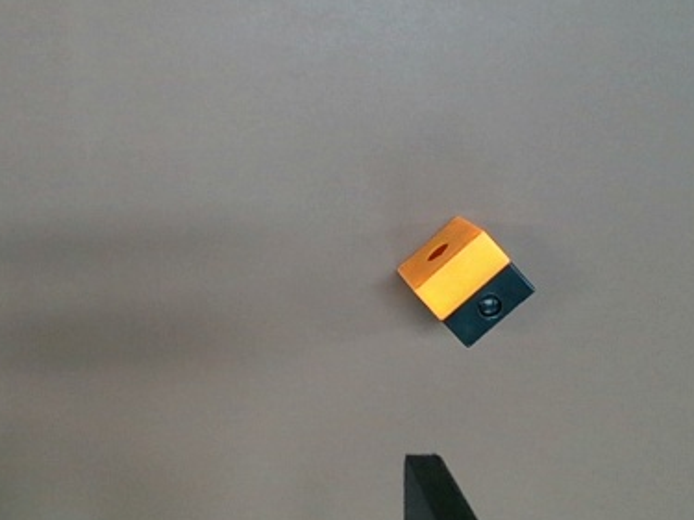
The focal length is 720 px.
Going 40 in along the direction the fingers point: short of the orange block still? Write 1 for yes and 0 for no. 0
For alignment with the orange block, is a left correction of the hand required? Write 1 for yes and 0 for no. 0
